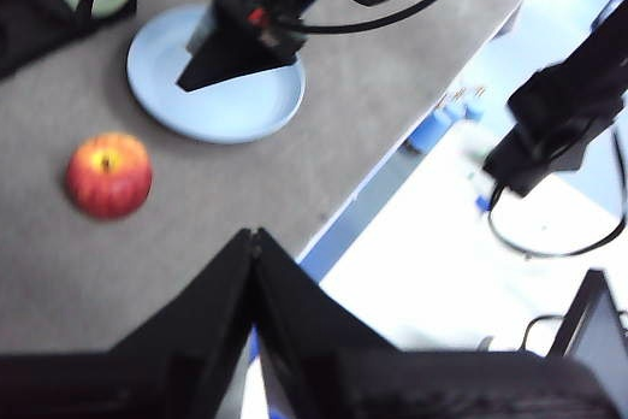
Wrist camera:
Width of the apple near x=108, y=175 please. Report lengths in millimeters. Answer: Somewhere near 78 mm.
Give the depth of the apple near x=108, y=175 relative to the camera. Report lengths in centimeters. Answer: It's roughly 49.2 cm from the lens.
